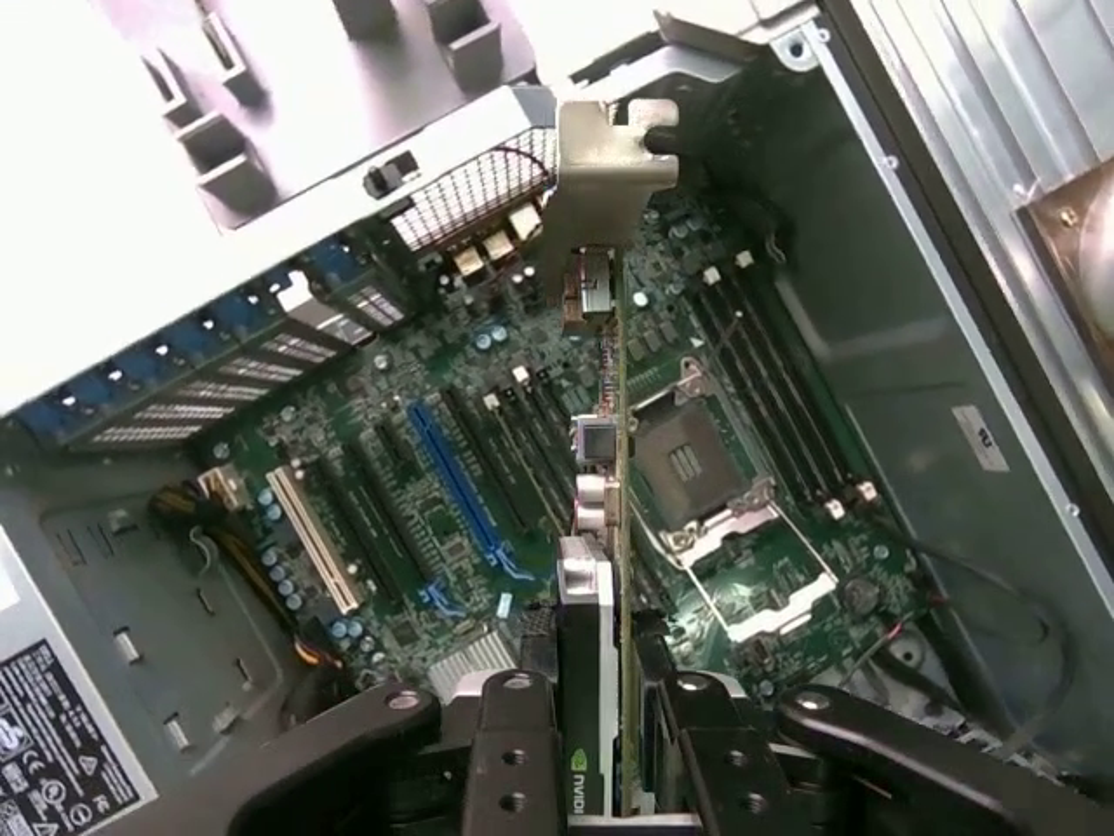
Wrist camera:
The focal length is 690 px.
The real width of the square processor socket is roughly 48 millimetres.
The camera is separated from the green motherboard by 377 millimetres.
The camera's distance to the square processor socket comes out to 382 millimetres.
